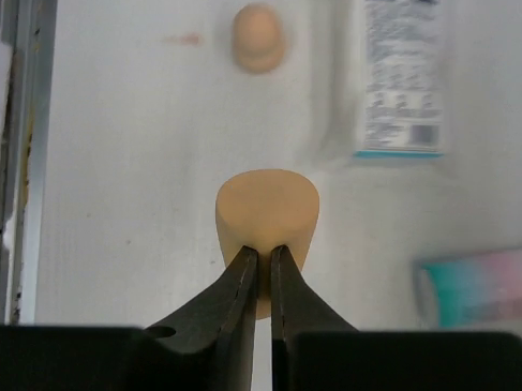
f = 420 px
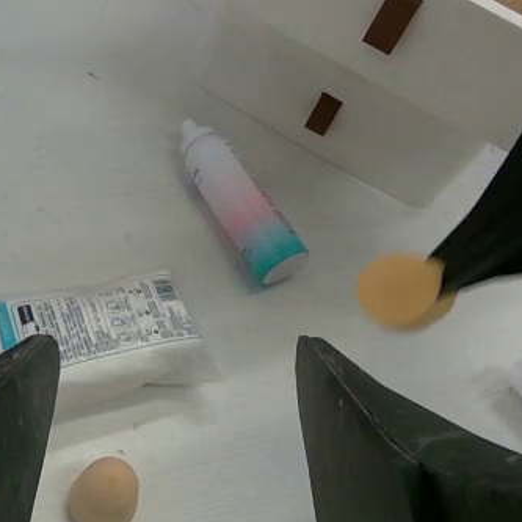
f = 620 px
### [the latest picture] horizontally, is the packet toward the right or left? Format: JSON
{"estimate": "left"}

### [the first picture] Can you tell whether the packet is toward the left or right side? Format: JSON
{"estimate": "right"}

